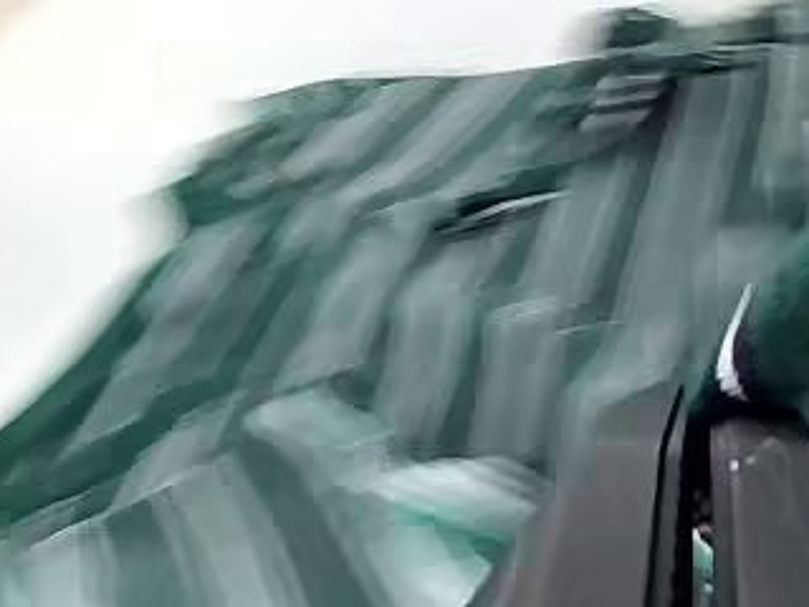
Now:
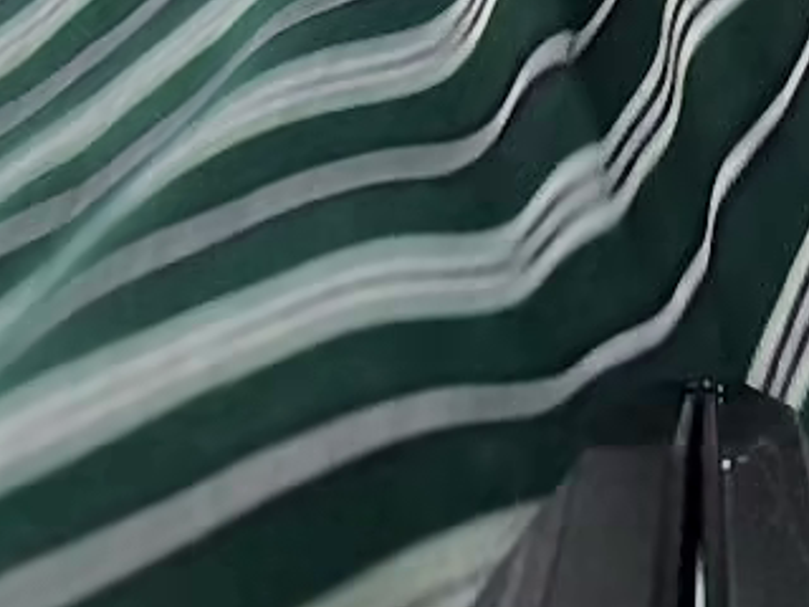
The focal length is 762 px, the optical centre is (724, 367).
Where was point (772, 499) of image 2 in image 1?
on the gripper
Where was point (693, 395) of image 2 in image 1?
on the gripper
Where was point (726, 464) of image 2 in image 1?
on the gripper
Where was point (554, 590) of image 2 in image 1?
on the gripper
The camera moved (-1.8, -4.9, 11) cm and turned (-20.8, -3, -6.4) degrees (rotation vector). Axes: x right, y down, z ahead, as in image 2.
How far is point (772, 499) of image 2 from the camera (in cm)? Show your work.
In image 1: it moves with the camera, so can't triangulate
Depth by eye ≈ 6.7 cm
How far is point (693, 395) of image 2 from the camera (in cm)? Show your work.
In image 1: it moves with the camera, so can't triangulate
Depth by eye ≈ 8.1 cm
